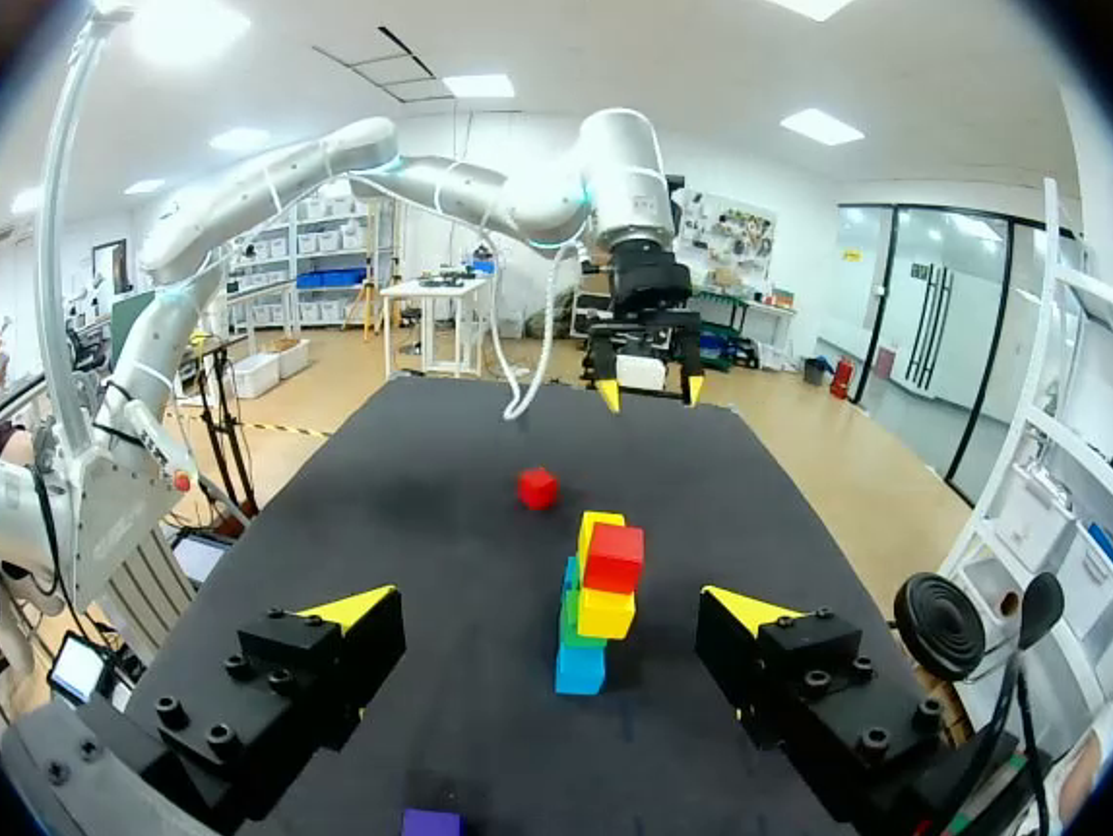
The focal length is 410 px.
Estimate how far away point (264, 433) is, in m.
1.98
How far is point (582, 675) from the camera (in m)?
0.24
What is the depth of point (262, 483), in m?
1.58
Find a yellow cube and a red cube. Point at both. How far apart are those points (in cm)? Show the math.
Yellow cube: pixel (605, 613), depth ≈ 22.6 cm
Red cube: pixel (615, 551), depth ≈ 22.2 cm
Difference in the image plane ≈ 4.0 cm
Depth difference = 22.6 - 22.2 = 0.4 cm
Straight-line distance = √(difference in the image plane² + depth difference²) = √(4.0² + 0.4²) = 4.0 cm
